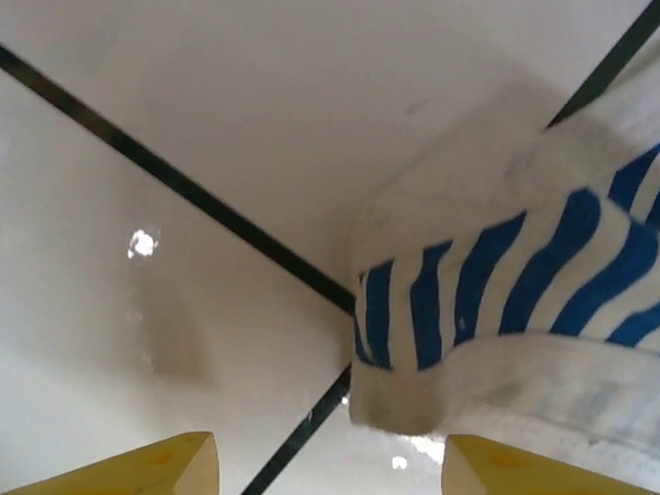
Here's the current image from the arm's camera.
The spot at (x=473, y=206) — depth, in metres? 0.095 m
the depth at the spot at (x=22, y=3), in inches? 3.5 in
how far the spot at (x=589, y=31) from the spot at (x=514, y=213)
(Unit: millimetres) 32 mm
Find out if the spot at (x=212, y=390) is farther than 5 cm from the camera yes
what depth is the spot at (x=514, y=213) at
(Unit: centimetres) 9.5 cm
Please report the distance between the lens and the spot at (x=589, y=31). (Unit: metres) 0.088 m
